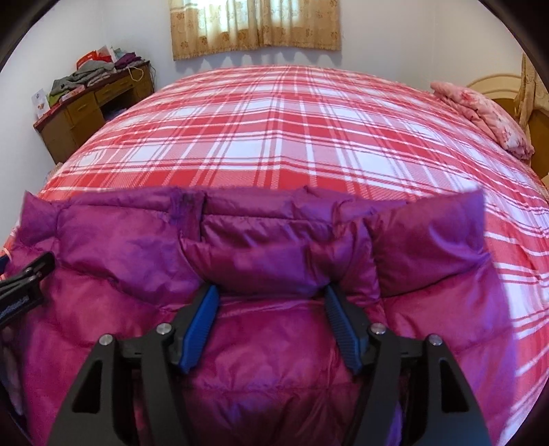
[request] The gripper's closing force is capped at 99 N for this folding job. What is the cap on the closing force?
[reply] The closing force is capped at 99 N.
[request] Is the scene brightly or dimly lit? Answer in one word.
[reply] Brightly
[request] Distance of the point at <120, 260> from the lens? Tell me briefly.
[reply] 4.0 inches or so.
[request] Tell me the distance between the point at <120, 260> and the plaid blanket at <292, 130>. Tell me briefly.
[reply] Estimated: 9.8 inches.
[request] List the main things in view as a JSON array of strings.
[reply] ["shiny purple padded item", "red and white patterned cover", "black gripper fingers", "beige curtain", "wooden cabinet", "pile of folded fabric"]
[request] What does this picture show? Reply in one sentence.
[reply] Black gripper fingers reach over a shiny purple padded item lying on a red and white patterned cover, with a curtain and a wooden cabinet in the background.
